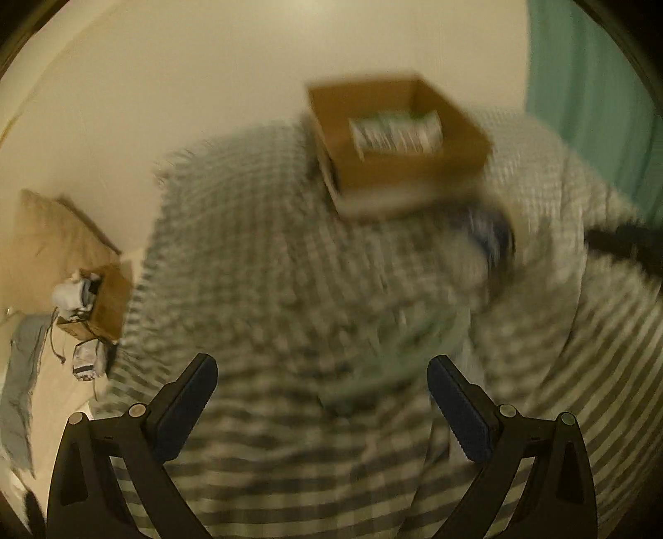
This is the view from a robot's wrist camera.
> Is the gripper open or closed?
The gripper is open.
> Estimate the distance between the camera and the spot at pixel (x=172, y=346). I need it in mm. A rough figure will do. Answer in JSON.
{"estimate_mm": 221}
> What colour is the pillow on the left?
tan or beige
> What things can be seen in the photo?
checked cloth, boxes, pillow, curtain, blurry green object, gripper fingers
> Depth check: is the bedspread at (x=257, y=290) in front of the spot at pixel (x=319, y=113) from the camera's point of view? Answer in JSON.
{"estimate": true}
